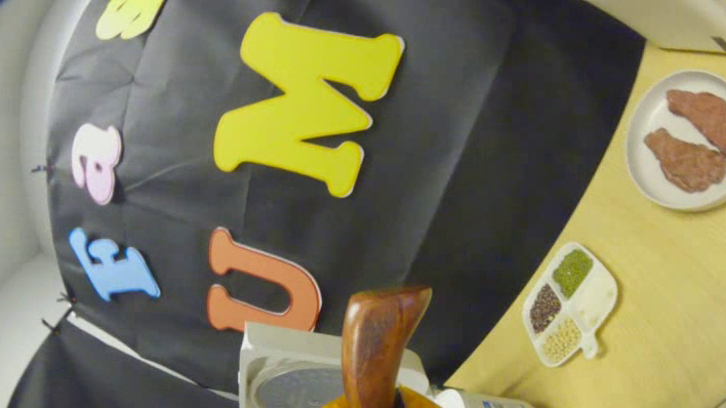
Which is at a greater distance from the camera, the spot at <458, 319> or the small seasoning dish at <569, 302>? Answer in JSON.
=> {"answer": "spot at <458, 319>"}
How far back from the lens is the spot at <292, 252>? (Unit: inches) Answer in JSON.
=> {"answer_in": 25.1}
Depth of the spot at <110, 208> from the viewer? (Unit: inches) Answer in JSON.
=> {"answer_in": 24.9}
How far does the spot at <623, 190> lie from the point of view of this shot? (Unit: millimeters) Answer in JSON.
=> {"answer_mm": 349}
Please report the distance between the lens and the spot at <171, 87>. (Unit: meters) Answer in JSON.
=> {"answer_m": 0.595}
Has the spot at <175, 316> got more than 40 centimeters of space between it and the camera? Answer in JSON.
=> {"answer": true}
